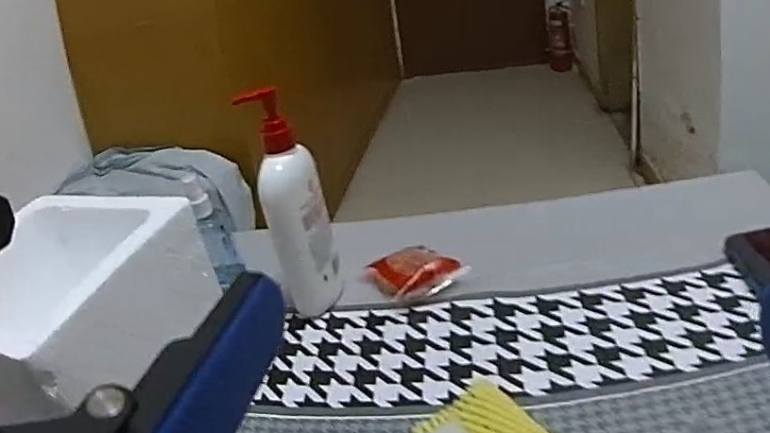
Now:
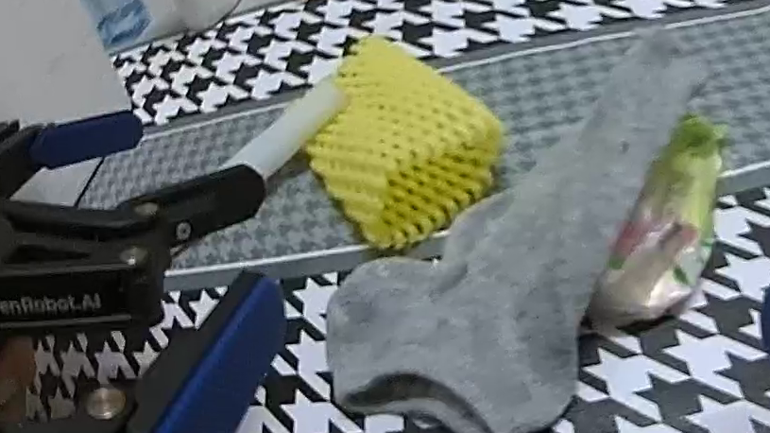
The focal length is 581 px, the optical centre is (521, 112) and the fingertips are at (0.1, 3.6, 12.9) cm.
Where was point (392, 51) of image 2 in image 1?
[496, 392]
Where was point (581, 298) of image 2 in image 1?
out of view
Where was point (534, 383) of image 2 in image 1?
out of view
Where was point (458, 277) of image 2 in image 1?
out of view
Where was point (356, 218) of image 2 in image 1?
out of view
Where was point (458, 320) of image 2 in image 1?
out of view
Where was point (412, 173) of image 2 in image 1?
out of view
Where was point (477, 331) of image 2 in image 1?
out of view
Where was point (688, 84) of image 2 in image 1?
out of view
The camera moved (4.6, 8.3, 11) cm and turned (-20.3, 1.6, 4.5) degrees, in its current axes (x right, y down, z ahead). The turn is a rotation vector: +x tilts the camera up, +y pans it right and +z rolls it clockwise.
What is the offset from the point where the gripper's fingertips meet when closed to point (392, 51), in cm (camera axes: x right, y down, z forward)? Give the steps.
Same point in image 1: (496, 392)
Lens distortion: too large to triangulate
Depth ≈ 25.9 cm
Right of the camera ≈ -5.9 cm
Down from the camera ≈ -2.8 cm
From the fingertips = (right, down, depth) - fingertips = (-5.9, -2.8, 25.9) - (0.1, 3.6, 12.9) = (-6.0, -6.4, 13.0) cm
Would closing now pinch that exact spot? no
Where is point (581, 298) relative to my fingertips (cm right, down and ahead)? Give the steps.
Same point in image 1: out of view, so can't triangulate
Depth ≈ 14.9 cm
Right of the camera ≈ 1.6 cm
Down from the camera ≈ 5.0 cm
From the fingertips = (right, down, depth) - fingertips = (1.6, 5.0, 14.9) - (0.1, 3.6, 12.9) = (1.5, 1.4, 2.0) cm
Would closing now pinch that exact spot? no
